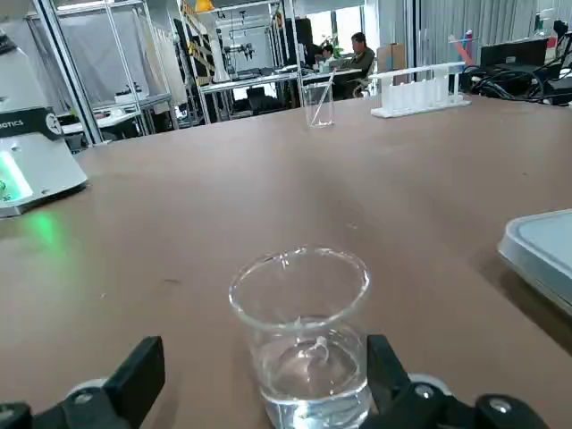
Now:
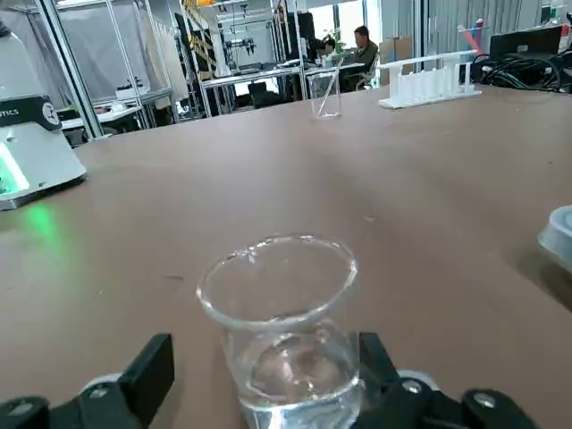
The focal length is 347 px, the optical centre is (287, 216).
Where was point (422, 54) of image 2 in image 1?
[414, 64]
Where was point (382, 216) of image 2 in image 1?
[366, 225]
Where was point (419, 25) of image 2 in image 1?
[411, 35]
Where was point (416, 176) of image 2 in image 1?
[400, 186]
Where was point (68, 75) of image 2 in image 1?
[68, 81]
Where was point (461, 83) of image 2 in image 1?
[450, 93]
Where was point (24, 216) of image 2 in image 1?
[27, 223]
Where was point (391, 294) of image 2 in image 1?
[367, 297]
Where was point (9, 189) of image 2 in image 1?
[13, 197]
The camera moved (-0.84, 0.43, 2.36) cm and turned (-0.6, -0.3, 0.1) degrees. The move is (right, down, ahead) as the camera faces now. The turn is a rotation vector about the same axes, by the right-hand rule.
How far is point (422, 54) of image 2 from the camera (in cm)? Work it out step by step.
In image 1: (414, 64)
Lens distortion: small
Without the rotation = (414, 64) rotated by (0.6, 0.3, -0.1) degrees = (416, 59)
Shift in x = 416 - 422 = -6 px, too small to triangulate
Estimated depth: about 117.6 cm
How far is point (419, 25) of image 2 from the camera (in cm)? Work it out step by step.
In image 1: (411, 35)
Lens distortion: small
Without the rotation = (411, 35) rotated by (0.6, 0.3, -0.1) degrees = (413, 30)
Shift in x = 413 - 419 = -6 px, too small to triangulate
Estimated depth: about 114.4 cm
